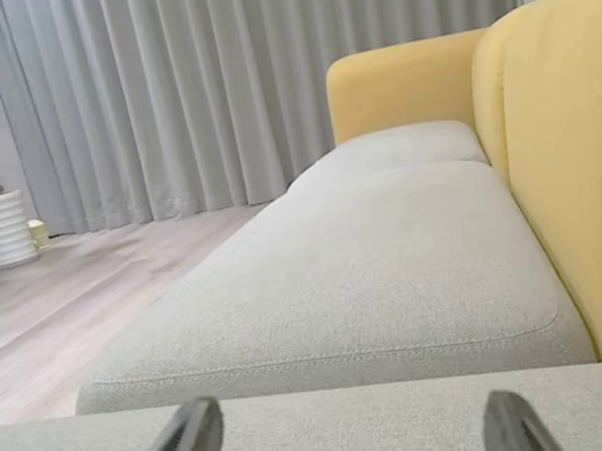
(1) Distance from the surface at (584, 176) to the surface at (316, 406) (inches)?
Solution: 15.7 in
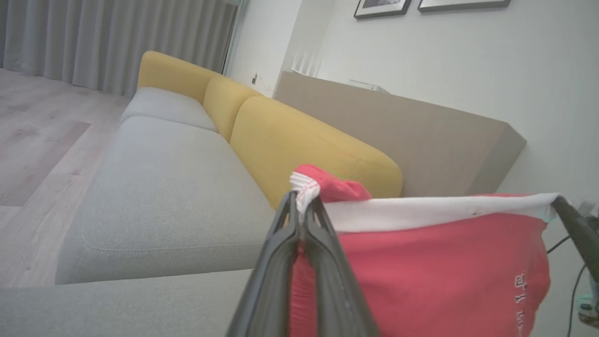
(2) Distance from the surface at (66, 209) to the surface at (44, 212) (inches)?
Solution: 2.8 in
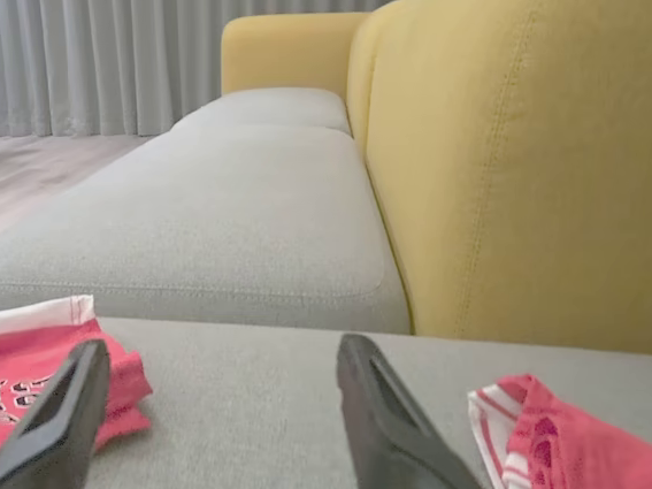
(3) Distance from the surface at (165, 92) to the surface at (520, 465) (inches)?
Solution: 150.1 in
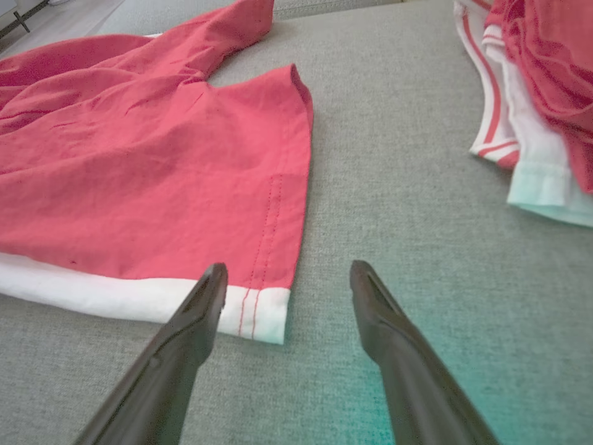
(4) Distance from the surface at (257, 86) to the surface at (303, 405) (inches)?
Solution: 6.7 in
